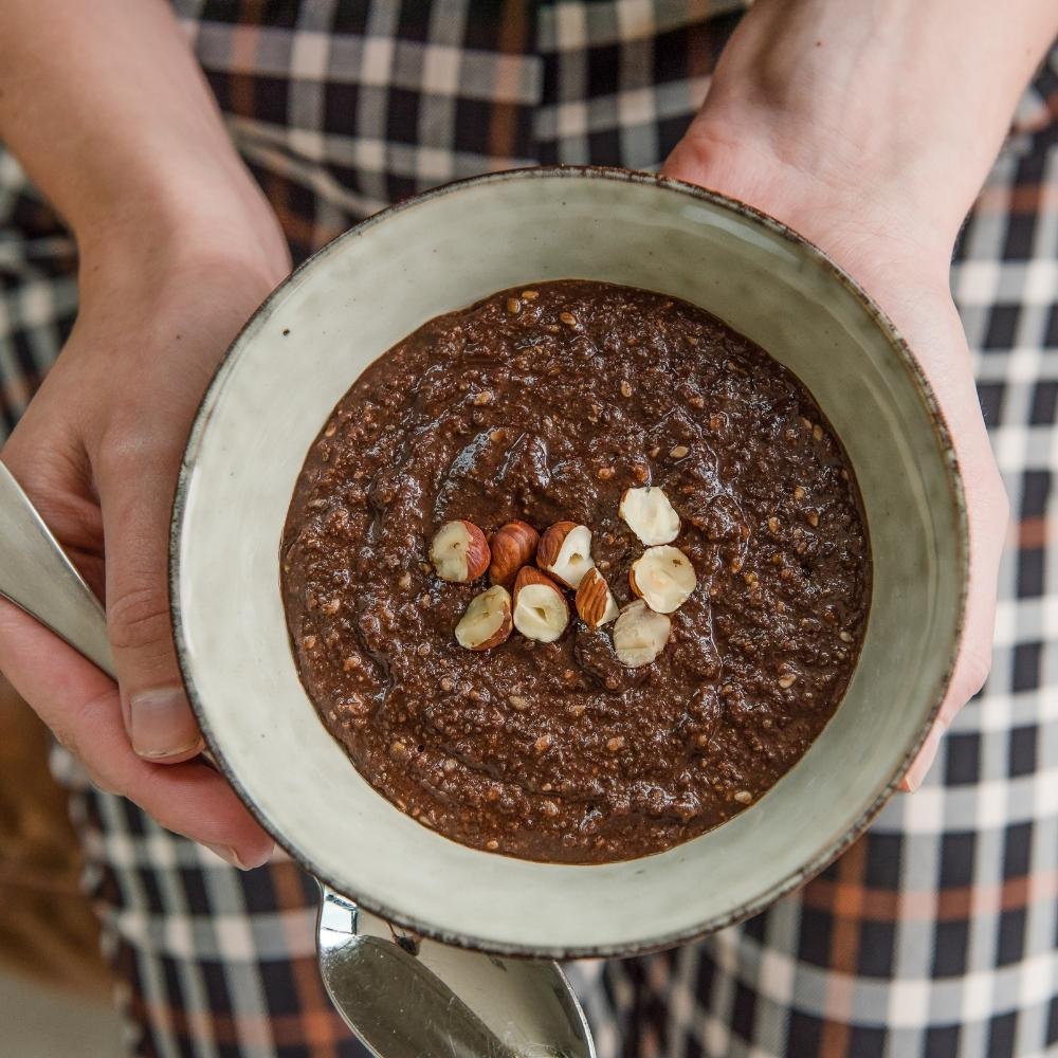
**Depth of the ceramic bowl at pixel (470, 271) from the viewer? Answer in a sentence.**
The ceramic bowl at pixel (470, 271) sits about 13.4 inches away.

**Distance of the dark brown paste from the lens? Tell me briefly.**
Estimated at 13.1 inches.

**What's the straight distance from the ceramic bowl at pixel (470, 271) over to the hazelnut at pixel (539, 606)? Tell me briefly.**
Around 2.8 inches, point to point.

